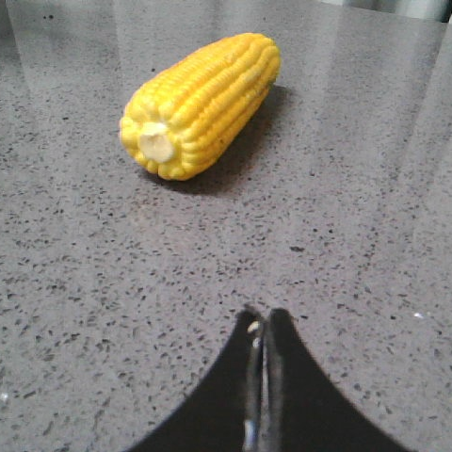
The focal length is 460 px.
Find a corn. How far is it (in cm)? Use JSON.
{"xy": [184, 117], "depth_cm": 20.5}
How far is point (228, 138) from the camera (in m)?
0.23
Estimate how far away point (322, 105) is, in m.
0.33
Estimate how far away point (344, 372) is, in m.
0.16
